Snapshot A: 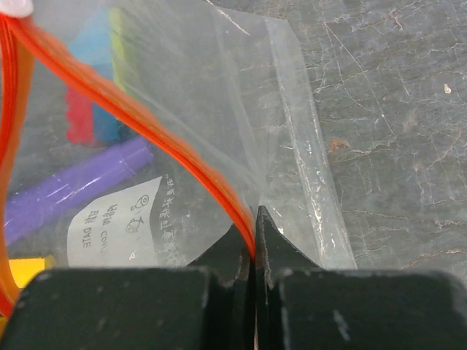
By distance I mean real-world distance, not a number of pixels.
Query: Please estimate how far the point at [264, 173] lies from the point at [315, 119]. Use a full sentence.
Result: The real-world distance between the point at [264, 173] and the point at [315, 119] is approximately 7.1cm.
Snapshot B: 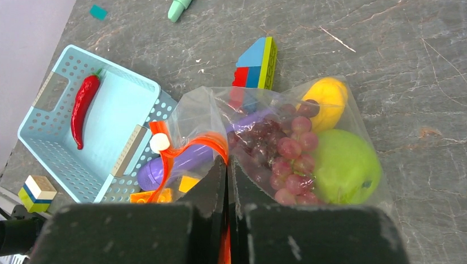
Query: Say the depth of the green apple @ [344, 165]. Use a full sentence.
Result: The distance between the camera and the green apple @ [344, 165] comes out to 23.5cm.
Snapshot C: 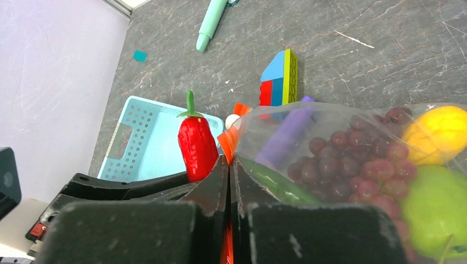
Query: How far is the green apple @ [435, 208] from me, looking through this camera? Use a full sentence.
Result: Relative to the camera, the green apple @ [435, 208] sits at a depth of 21.1cm.
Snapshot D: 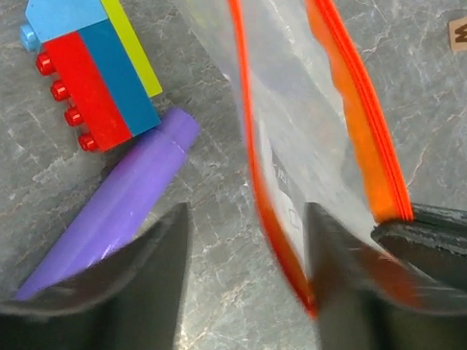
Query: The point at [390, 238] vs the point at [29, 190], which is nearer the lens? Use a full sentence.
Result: Comparing the point at [390, 238] with the point at [29, 190], the nearer to the camera is the point at [390, 238].
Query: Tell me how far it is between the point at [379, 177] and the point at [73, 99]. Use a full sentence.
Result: Measured in 3D, the distance from the point at [379, 177] to the point at [73, 99] is 16.5cm.
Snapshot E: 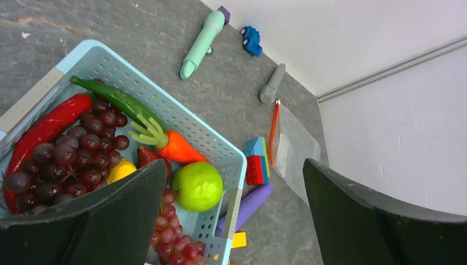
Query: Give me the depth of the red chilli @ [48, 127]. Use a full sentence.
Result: From where the picture was taken, the red chilli @ [48, 127] is about 26.6cm away.
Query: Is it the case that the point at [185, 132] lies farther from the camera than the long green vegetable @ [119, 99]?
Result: yep
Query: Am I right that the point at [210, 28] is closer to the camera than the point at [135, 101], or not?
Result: nope
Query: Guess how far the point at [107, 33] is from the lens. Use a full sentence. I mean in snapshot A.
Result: Along the camera's viewing axis, the point at [107, 33] is 27.3cm out.
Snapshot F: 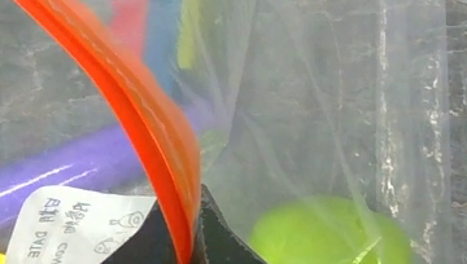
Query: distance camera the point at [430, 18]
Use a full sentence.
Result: The estimated depth of the point at [430, 18] from the camera is 30.9cm.
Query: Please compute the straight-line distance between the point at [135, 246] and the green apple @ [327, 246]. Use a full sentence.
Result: The estimated distance from the green apple @ [327, 246] to the point at [135, 246] is 19.9cm.
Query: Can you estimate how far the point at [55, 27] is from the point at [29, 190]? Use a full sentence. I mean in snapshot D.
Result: The vector from the point at [29, 190] to the point at [55, 27] has a length of 9.2cm.
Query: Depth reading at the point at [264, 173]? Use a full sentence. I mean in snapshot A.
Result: The distance between the lens and the point at [264, 173] is 29.1cm.
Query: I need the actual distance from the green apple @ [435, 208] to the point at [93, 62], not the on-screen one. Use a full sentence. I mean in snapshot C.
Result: Between the green apple @ [435, 208] and the point at [93, 62], the distance is 94.0cm.
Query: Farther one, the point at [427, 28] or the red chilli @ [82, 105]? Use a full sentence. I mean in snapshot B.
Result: Comparing the point at [427, 28] with the red chilli @ [82, 105], the object at greater depth is the red chilli @ [82, 105].
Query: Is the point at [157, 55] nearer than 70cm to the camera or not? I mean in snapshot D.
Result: yep
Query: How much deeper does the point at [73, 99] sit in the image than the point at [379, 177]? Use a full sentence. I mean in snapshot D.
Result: The distance from the camera to the point at [73, 99] exceeds that to the point at [379, 177] by 9.0cm.
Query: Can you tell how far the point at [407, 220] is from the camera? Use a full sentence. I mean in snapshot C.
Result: The point at [407, 220] lies at roughly 21.7cm from the camera.
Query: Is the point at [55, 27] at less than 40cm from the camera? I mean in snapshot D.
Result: yep
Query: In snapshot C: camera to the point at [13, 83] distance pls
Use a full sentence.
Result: The camera sees the point at [13, 83] at a depth of 64.4cm.
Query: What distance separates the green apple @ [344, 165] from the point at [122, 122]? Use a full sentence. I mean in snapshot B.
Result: The green apple @ [344, 165] and the point at [122, 122] sit about 40.7cm from each other.
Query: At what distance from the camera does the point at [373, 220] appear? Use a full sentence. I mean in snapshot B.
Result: The point at [373, 220] appears at a camera distance of 3.3cm.
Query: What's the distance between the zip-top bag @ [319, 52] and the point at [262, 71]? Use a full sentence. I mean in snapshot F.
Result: Going straight from the zip-top bag @ [319, 52] to the point at [262, 71] covers 3.3cm.
